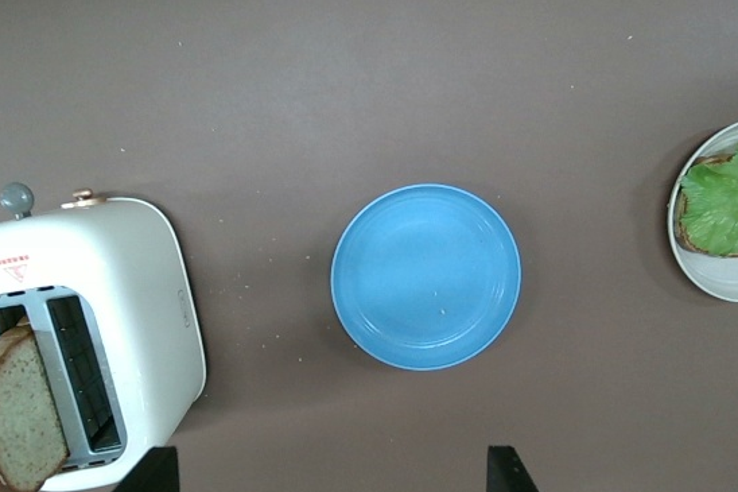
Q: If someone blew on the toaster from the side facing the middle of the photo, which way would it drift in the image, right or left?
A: left
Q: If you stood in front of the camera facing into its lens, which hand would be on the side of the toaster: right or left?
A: right
